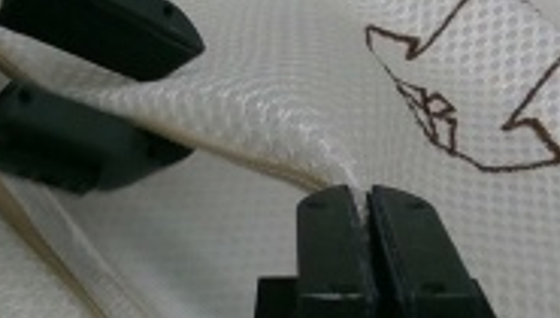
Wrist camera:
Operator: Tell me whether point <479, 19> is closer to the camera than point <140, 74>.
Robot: no
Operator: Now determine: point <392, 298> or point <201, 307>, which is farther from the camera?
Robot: point <201, 307>
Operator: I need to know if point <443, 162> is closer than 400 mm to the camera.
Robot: yes
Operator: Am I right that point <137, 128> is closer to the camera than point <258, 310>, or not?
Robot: no
